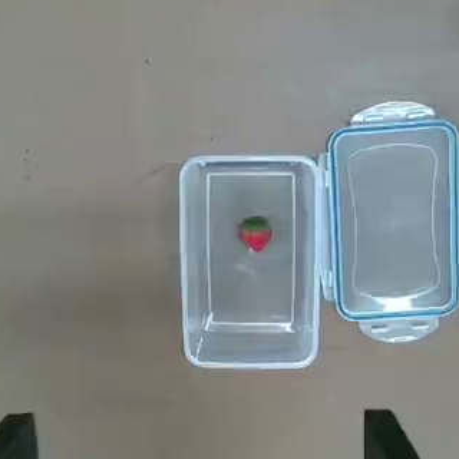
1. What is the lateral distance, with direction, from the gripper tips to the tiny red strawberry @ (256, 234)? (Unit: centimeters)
2.7 right
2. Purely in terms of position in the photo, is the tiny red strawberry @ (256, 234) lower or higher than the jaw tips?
higher
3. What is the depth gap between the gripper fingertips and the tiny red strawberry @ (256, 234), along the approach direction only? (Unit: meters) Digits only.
0.400
